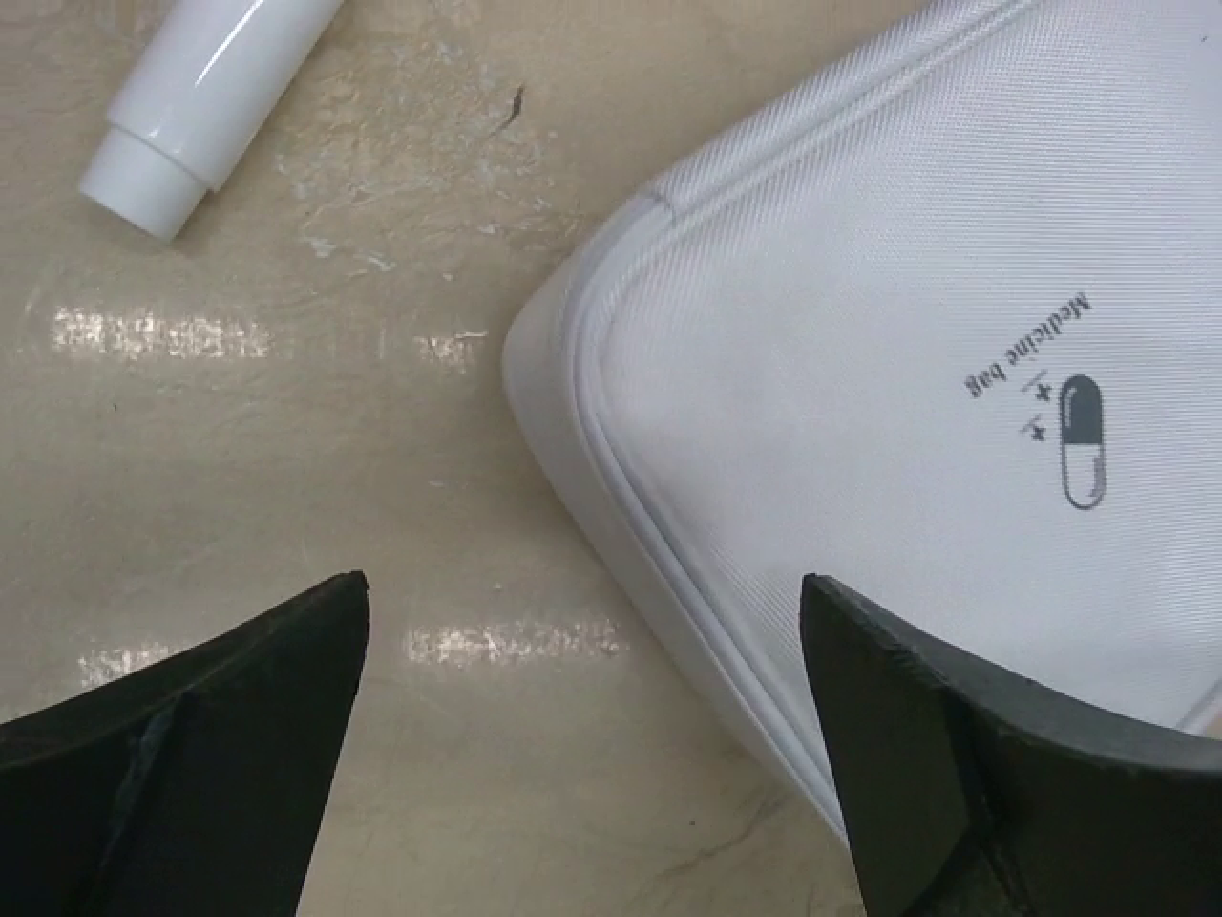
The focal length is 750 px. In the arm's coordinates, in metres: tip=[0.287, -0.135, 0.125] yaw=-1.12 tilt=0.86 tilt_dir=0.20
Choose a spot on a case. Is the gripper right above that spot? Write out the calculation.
Case: pixel (892, 348)
Where the gripper would land: (501, 528)
Gap right in the image ≈ 0.097 m
Gap up in the image ≈ 0.056 m
Image right, in the arm's axes = (cos(yaw), sin(yaw)) = (cos(-1.12), sin(-1.12)) = (0.436, -0.900)
Image up, in the arm's axes = (-sin(yaw), cos(yaw)) = (0.900, 0.436)
Move = gap right × image right + gap up × image up = 0.097 × (0.436, -0.900) + 0.056 × (0.900, 0.436) = (0.093, -0.063) m
Goal = tip + move = (0.287, -0.135) + (0.093, -0.063) = (0.380, -0.198) m
Length of the move = √(0.093² + (-0.063)²) = 0.112 m
Lined up (within 0.02 m)? 0.112 ≥ 0.02, so no
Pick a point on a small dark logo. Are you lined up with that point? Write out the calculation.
Small dark logo: pixel (1083, 457)
Where the gripper would land: (501, 528)
Gap right in the image ≈ 0.171 m
Gap up in the image ≈ 0.026 m
Image right, in the arm's axes = (cos(yaw), sin(yaw)) = (cos(-1.12), sin(-1.12)) = (0.436, -0.900)
Image up, in the arm's axes = (-sin(yaw), cos(yaw)) = (0.900, 0.436)
Move = gap right × image right + gap up × image up = 0.171 × (0.436, -0.900) + 0.026 × (0.900, 0.436) = (0.098, -0.143) m
Goal = tip + move = (0.287, -0.135) + (0.098, -0.143) = (0.385, -0.278) m
Length of the move = √(0.098² + (-0.143)²) = 0.173 m
Lined up (within 0.02 m)? 0.173 ≥ 0.02, so no
